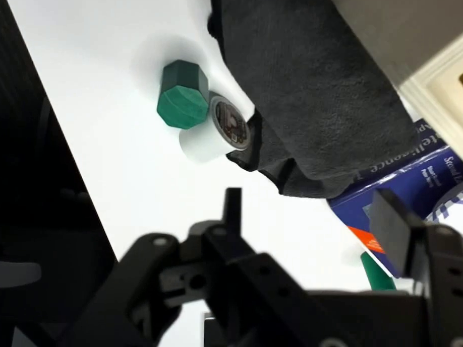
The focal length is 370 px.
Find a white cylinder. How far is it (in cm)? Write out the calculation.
Location: (216, 137)
Edge pixels: (194, 161), (238, 111)
Size in pixels = sqrt((238 - 194)**2 + (161 - 111)**2) = 67 px
True size ~ 5.9 cm
Depth = focal length * true size / size in pixels = 370 * 5.9 / 67 = 32.6 cm
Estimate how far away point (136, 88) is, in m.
0.315
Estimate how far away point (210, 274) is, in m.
0.116
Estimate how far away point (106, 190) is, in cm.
39.6
